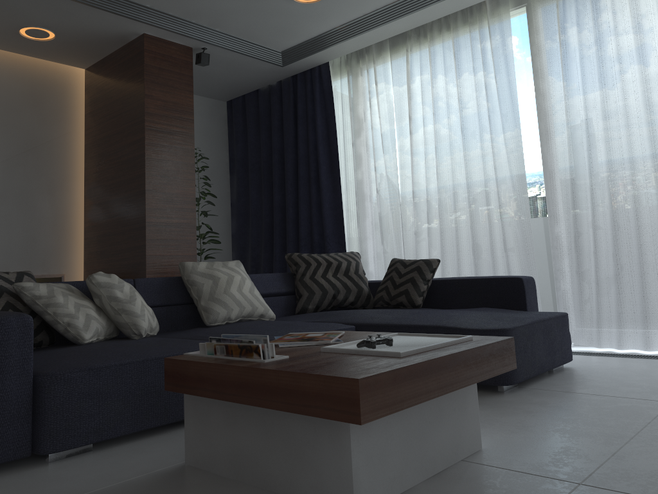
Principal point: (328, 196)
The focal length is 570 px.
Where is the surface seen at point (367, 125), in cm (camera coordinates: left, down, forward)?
(-34, -64, 510)

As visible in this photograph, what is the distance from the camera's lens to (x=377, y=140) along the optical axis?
16.4 ft

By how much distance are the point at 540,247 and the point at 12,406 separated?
3410 mm

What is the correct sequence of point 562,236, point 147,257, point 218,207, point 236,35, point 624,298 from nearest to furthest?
point 624,298 → point 562,236 → point 147,257 → point 236,35 → point 218,207

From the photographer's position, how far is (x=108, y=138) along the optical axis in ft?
15.8

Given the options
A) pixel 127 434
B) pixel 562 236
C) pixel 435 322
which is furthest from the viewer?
pixel 562 236

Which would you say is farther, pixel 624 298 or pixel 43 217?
pixel 43 217

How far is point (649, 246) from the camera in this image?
3.49m

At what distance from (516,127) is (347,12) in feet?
5.03

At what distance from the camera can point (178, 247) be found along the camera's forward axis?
4500 millimetres

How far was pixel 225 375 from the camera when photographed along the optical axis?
1586 mm

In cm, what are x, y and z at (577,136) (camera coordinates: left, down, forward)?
(-167, -40, 381)

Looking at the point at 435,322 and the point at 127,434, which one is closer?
the point at 127,434

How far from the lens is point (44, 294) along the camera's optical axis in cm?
251

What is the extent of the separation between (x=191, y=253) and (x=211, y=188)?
161 centimetres

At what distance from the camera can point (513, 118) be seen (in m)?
4.18

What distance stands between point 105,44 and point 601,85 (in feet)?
12.5

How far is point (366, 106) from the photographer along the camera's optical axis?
16.8 ft

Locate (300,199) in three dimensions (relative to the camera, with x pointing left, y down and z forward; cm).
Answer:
(28, 3, 546)

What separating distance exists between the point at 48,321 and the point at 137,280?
733 millimetres

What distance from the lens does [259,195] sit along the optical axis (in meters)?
5.96

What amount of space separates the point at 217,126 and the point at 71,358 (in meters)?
4.37

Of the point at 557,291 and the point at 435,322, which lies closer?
the point at 435,322
